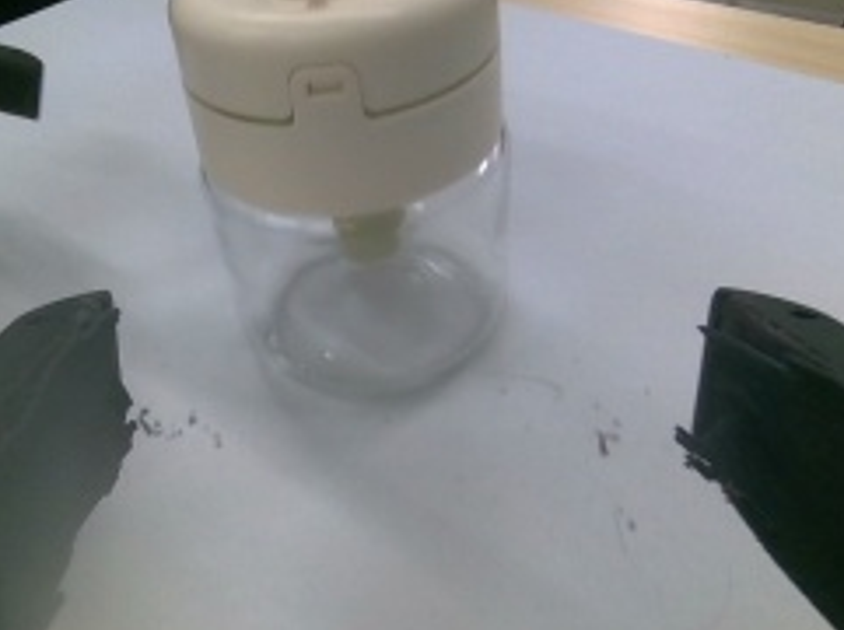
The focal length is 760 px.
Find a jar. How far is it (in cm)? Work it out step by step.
Location: (355, 159)
Opposite edges: (197, 139), (501, 123)
Apparent size = sqrt((501 - 197)^2 + (139 - 123)^2) = 304 px
Real size ≈ 7.3 cm
Depth = focal length * real size / apparent size = 760 * 7.3 / 304 = 18.2 cm
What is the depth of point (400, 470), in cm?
20.7
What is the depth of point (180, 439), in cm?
22.4
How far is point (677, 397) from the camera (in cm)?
21.3
